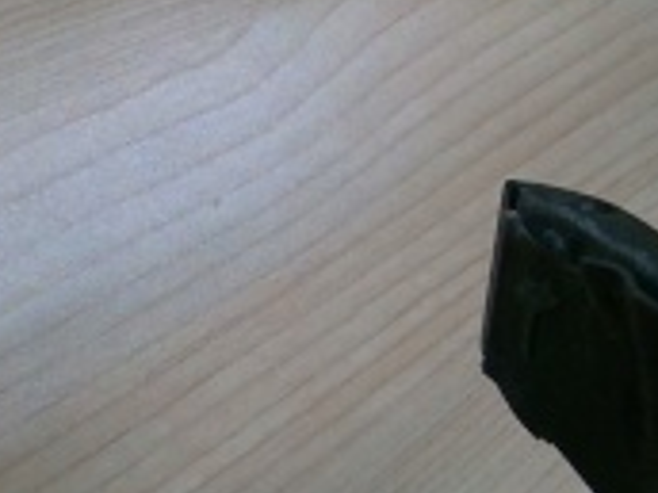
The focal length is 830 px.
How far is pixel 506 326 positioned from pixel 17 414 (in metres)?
0.079

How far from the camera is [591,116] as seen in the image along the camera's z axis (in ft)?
0.688

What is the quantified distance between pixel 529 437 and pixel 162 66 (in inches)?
4.04

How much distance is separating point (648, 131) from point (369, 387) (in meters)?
0.101

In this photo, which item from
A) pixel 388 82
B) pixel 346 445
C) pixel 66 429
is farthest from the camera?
pixel 388 82

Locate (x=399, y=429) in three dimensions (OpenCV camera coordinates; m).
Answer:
(0.012, 0.034, 0.163)

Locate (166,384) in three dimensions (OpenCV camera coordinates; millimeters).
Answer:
(-29, 24, 145)

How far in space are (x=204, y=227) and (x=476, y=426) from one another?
6.5 centimetres

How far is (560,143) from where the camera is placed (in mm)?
203

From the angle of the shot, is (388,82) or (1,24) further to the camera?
(388,82)

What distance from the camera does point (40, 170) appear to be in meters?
0.146

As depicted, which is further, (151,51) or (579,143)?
(579,143)

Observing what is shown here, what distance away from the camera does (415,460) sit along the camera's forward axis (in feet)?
0.532

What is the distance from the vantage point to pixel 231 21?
174 mm

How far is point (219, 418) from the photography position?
148mm

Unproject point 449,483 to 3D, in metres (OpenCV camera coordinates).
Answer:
(0.021, 0.044, 0.164)

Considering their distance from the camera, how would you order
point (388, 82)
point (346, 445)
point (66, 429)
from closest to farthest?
point (66, 429), point (346, 445), point (388, 82)

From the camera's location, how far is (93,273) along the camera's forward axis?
145 mm

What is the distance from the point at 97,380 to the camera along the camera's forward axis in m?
0.139

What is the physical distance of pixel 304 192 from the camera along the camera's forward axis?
0.169 metres

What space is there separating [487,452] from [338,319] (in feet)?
0.125

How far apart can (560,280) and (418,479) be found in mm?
79

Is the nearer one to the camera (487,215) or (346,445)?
(346,445)
